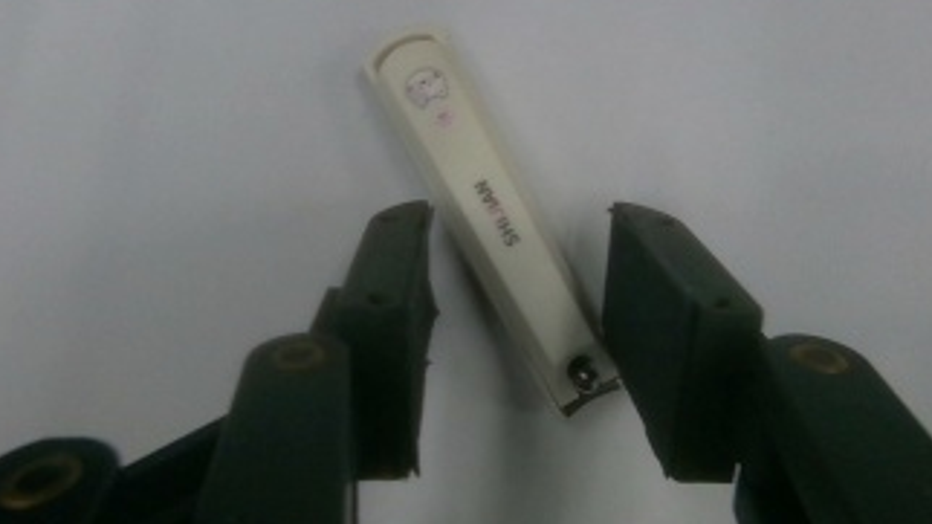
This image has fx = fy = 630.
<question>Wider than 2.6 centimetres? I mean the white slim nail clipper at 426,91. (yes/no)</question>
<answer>no</answer>
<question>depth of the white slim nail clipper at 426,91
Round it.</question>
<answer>4 inches from the camera.</answer>
